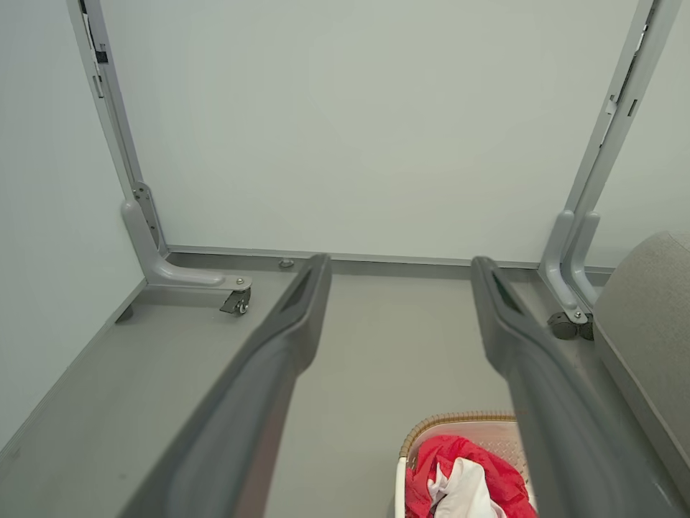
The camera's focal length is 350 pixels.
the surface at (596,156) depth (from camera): 71.0 cm.
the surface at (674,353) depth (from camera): 45.6 cm.
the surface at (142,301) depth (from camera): 85.3 cm.
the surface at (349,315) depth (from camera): 82.4 cm.
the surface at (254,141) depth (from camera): 73.8 cm.
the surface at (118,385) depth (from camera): 68.0 cm.
